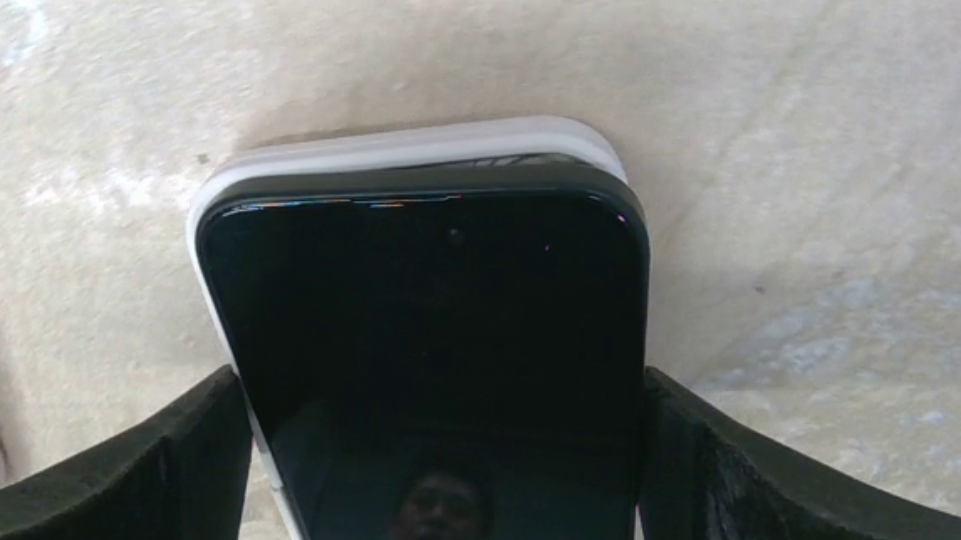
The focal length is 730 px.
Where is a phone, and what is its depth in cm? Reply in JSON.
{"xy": [420, 260], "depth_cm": 11.1}
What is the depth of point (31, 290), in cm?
14.9
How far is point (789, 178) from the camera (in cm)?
12.6
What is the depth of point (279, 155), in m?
0.12
